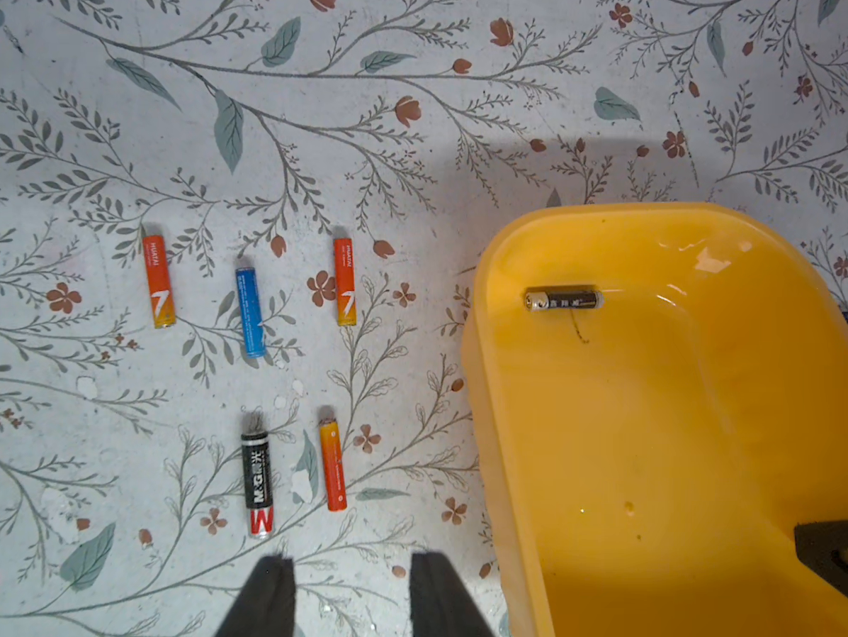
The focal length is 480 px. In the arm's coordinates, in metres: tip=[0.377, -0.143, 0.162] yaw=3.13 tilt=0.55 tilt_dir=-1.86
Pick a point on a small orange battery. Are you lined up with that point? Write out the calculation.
Small orange battery: pixel (329, 430)
Where the gripper would land: (318, 431)
Gap right in the picture ≈ 0.005 m
Gap up in the picture ≈ 0.001 m
Picture right, in the arm's axes = (cos(yaw), sin(yaw)) = (cos(3.13), sin(3.13)) = (-1.000, 0.012)
Picture up, in the arm's axes = (-sin(yaw), cos(yaw)) = (-0.012, -1.000)
Move = gap right × picture right + gap up × picture up = 0.005 × (-1.000, 0.012) + 0.001 × (-0.012, -1.000) = (-0.005, -0.001) m
Goal = tip + move = (0.377, -0.143) + (-0.005, -0.001) = (0.372, -0.144) m
Length of the move = √((-0.005)² + (-0.001)²) = 0.005 m
Lined up (within 0.02 m)? 0.005 < 0.02, so yes
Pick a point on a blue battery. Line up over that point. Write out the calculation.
Blue battery: pixel (253, 333)
Where the gripper would land: (318, 431)
Gap right in the picture ≈ -0.034 m
Gap up in the picture ≈ 0.048 m
Picture right, in the arm's axes = (cos(yaw), sin(yaw)) = (cos(3.13), sin(3.13)) = (-1.000, 0.012)
Picture up, in the arm's axes = (-sin(yaw), cos(yaw)) = (-0.012, -1.000)
Move = gap right × picture right + gap up × picture up = -0.034 × (-1.000, 0.012) + 0.048 × (-0.012, -1.000) = (0.033, -0.048) m
Goal = tip + move = (0.377, -0.143) + (0.033, -0.048) = (0.410, -0.191) m
Length of the move = √(0.033² + (-0.048)²) = 0.058 m
Lined up already (within 0.02 m)? 0.058 ≥ 0.02, so no
